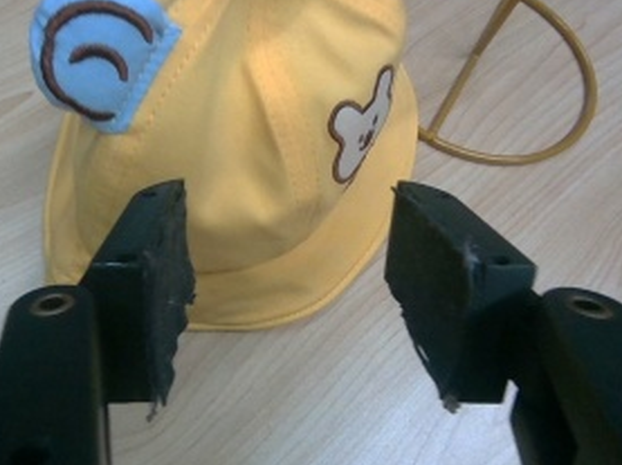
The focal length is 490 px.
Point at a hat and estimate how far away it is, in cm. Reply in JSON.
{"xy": [218, 70], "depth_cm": 16.1}
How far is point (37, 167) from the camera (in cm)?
25.6
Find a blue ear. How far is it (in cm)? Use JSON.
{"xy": [104, 32], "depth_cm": 13.7}
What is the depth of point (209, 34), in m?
0.154
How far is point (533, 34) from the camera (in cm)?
33.2
